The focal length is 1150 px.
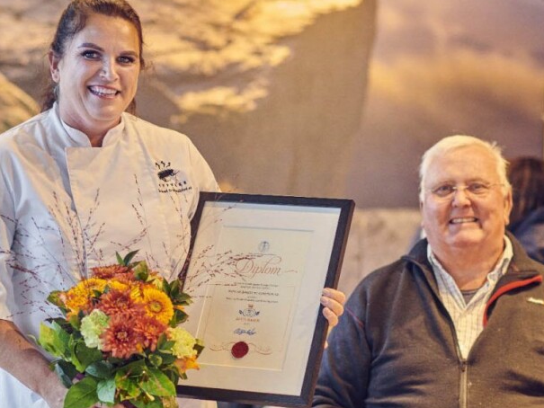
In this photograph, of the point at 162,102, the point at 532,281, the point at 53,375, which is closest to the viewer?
the point at 53,375

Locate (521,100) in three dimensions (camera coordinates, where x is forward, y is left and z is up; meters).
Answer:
(5.96, -1.29, 0.54)

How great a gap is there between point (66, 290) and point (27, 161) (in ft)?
0.94

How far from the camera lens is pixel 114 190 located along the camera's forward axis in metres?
2.37

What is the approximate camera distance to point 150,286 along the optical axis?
215 centimetres

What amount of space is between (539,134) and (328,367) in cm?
346

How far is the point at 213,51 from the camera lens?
5868mm

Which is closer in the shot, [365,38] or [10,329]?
[10,329]

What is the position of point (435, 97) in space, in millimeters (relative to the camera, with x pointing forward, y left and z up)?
(5923, -840, 547)

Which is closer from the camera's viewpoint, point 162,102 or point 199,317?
point 199,317

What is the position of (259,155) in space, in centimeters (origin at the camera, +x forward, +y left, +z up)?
(590, 6, 25)

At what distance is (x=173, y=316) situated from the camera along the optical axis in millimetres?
2166

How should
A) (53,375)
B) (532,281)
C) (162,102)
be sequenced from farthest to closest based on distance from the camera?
(162,102) > (532,281) > (53,375)

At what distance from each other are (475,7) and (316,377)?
12.7 feet

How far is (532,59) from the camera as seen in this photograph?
594 cm

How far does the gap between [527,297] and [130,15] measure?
3.98 feet

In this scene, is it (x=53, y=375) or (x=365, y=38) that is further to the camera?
(x=365, y=38)

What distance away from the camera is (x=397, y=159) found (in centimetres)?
594

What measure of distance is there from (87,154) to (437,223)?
99cm

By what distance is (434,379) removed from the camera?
2.76 m

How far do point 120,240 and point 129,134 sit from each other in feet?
0.80

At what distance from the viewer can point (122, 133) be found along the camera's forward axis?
8.02ft

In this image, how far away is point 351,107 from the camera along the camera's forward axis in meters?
5.91
